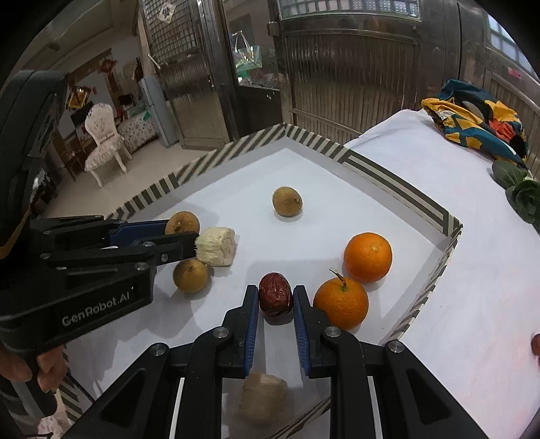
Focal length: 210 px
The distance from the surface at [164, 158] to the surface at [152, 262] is 97.5 in.
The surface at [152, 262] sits 3.7 in from the camera.
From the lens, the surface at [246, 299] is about 4.3 in away.
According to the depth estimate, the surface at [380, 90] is 19.7 in from the camera.
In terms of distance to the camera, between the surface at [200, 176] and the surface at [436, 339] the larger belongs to the surface at [200, 176].
